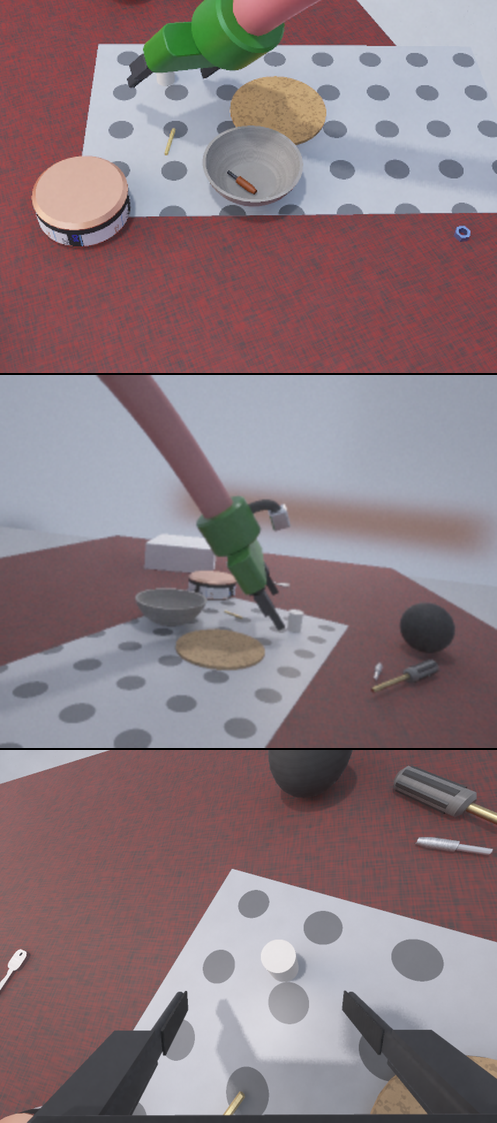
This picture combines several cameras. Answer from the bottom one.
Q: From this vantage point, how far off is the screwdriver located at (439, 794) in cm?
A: ~15.0 cm
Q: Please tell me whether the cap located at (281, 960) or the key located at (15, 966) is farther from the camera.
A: The key
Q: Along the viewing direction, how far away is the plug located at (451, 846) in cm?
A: ~14.1 cm
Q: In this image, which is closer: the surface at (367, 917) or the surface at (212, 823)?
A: The surface at (367, 917)
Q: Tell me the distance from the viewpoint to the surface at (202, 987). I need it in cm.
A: ~15.7 cm
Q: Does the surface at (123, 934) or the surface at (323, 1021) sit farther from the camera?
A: The surface at (123, 934)
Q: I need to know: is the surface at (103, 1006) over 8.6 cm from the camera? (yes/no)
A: Yes
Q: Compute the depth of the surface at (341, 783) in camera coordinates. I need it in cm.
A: ~19.6 cm
